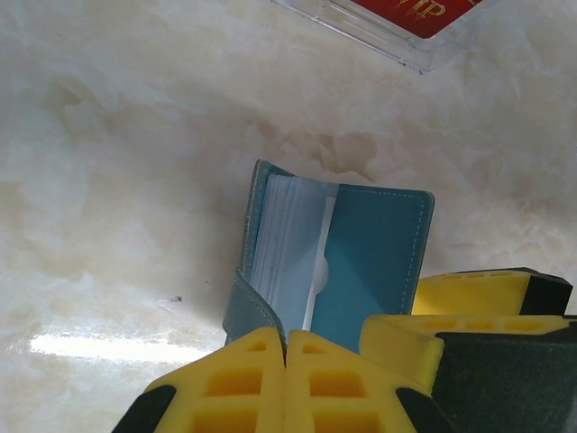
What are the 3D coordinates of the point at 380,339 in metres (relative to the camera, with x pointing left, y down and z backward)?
(-0.033, 0.040, -0.118)

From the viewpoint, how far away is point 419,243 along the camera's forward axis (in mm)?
146

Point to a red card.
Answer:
(410, 10)

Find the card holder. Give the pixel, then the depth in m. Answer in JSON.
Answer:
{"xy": [338, 262], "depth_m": 0.186}

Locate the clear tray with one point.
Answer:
(397, 47)

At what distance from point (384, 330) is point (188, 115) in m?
0.135

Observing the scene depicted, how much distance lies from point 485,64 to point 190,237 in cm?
22.6

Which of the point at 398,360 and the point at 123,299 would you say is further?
the point at 123,299

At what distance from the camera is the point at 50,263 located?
164 millimetres

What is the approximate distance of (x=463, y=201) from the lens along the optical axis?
246 millimetres

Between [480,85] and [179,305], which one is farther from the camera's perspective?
[480,85]

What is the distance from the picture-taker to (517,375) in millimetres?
90

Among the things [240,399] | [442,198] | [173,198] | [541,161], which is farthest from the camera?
[541,161]

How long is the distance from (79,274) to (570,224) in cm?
35.5

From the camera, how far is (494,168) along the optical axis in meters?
0.252

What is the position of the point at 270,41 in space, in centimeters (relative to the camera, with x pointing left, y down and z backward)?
(0.7, -9.4, -18.7)

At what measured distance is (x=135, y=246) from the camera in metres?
0.176

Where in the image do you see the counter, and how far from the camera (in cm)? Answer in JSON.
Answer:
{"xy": [109, 180], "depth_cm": 16.9}

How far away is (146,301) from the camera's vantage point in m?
0.181

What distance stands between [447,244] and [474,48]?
133mm

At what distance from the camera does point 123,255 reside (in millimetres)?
175
